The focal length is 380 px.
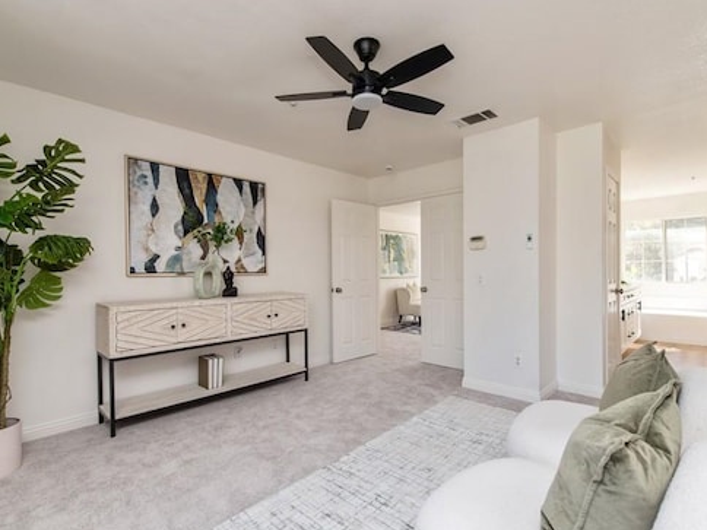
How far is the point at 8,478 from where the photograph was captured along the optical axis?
7.34 feet

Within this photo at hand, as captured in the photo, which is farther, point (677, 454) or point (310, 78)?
point (310, 78)

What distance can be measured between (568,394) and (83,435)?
13.6ft

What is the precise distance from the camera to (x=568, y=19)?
2.06 meters

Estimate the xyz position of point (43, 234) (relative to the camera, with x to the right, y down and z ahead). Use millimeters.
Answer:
(-2296, -222, 2873)

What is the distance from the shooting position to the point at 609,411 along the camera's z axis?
110 cm

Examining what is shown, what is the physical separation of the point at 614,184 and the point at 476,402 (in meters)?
2.84

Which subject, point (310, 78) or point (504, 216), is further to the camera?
point (504, 216)

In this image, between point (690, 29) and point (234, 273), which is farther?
point (234, 273)

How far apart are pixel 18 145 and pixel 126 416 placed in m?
2.12

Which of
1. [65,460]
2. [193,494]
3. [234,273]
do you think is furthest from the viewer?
[234,273]

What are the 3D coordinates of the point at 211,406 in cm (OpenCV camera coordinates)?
(-126, 126, 336)

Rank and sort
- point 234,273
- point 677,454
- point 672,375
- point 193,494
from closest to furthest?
point 677,454
point 672,375
point 193,494
point 234,273

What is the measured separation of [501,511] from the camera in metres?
1.16

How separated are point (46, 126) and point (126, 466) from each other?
98.9 inches

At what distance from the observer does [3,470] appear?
7.43 ft

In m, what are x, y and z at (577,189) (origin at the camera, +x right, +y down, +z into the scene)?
(2.19, -0.74, 3.66)

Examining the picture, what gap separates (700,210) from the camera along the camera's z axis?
6.56 metres

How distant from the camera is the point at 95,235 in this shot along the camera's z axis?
311cm

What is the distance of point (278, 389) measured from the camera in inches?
150

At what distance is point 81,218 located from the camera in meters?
3.04

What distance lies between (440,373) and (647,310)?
15.6 ft

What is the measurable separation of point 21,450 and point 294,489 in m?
1.83
